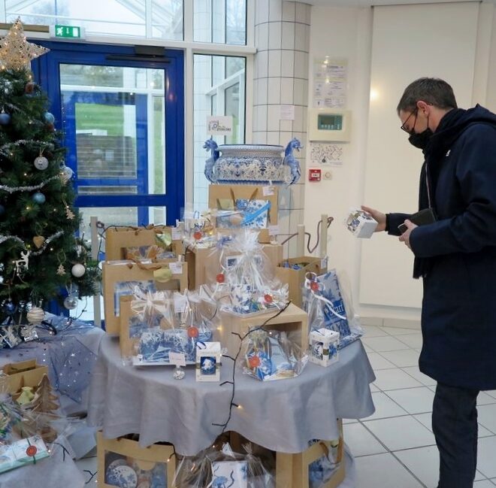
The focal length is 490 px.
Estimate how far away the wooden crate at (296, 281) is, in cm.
185.6
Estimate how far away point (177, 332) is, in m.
1.665
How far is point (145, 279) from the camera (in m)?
1.790
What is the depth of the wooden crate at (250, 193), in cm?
243.8
